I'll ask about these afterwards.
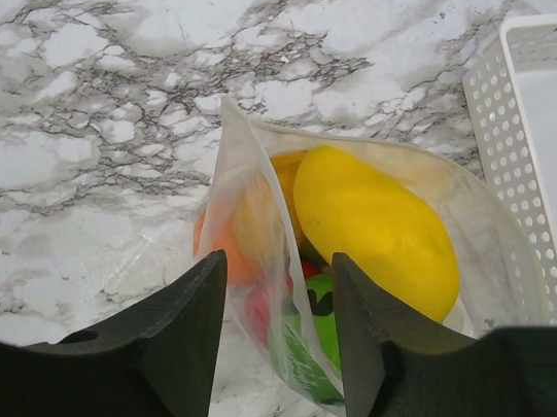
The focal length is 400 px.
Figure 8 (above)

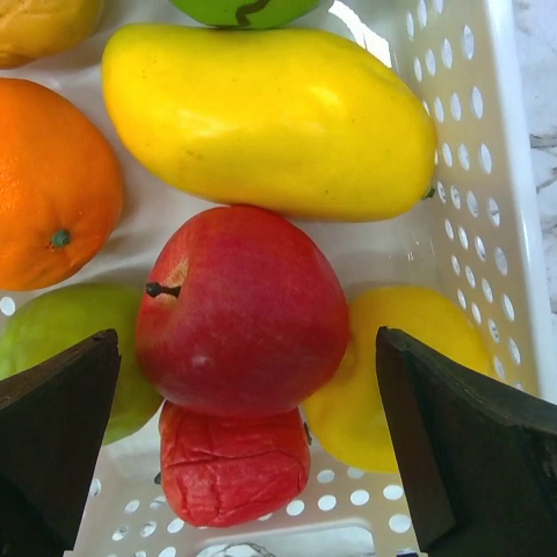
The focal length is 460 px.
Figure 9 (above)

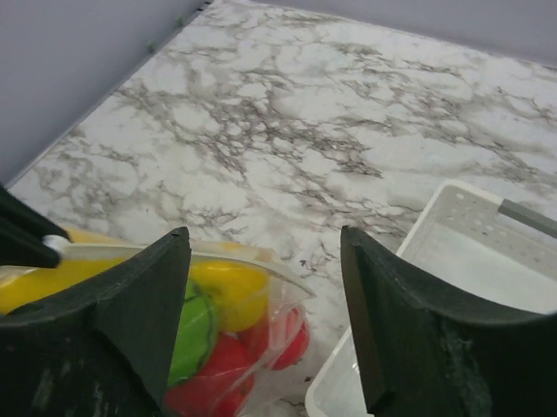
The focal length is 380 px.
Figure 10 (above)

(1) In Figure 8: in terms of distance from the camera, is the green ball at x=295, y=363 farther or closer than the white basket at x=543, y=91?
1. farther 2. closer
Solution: 2
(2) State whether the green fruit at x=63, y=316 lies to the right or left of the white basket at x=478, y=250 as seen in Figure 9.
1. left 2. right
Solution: 1
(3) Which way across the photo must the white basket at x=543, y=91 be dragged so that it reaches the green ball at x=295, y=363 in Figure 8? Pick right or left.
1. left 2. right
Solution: 1
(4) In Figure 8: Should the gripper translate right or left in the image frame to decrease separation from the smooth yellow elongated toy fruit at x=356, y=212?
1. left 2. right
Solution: 2
